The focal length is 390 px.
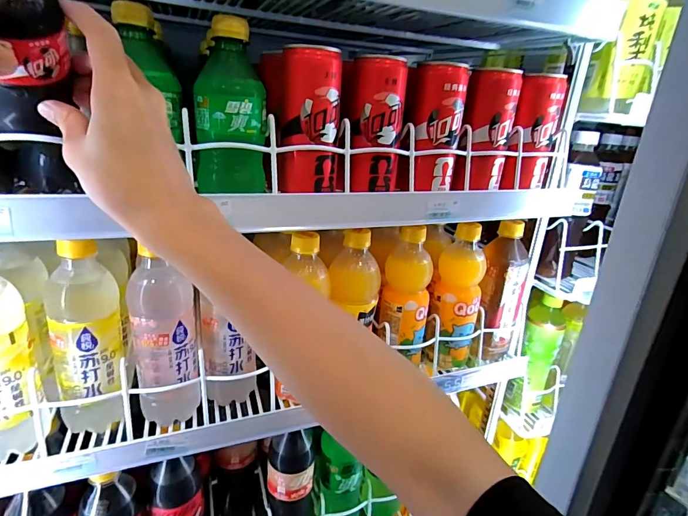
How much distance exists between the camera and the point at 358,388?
238 mm

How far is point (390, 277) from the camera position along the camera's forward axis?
1.609 ft

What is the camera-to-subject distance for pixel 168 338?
383 millimetres

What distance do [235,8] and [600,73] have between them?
449 millimetres

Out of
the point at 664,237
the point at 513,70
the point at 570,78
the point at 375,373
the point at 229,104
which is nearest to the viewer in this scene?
the point at 375,373

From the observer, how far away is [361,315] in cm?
46.1

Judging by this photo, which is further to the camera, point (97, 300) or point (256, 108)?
point (97, 300)

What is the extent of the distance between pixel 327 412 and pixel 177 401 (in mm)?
258

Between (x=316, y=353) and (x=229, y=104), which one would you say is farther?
(x=229, y=104)

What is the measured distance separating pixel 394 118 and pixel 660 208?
26.7 centimetres

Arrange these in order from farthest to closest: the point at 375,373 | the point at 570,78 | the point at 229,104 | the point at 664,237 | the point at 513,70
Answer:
the point at 570,78
the point at 513,70
the point at 664,237
the point at 229,104
the point at 375,373

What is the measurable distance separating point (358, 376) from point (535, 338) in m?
0.499

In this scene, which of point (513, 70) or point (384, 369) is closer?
point (384, 369)

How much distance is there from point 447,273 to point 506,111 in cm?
20.8

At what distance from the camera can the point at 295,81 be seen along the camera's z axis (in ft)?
1.145

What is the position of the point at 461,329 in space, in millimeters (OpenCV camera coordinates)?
(159, 96, 524)

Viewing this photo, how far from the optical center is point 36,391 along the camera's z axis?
0.364m

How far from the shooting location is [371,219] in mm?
405

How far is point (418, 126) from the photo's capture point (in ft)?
1.355

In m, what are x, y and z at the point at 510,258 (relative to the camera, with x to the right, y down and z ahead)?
(0.226, 0.000, 0.528)

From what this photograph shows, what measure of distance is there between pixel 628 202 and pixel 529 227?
16.9 centimetres

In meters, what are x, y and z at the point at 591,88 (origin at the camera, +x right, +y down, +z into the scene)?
(0.319, -0.218, 0.501)

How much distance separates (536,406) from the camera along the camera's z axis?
0.682 meters
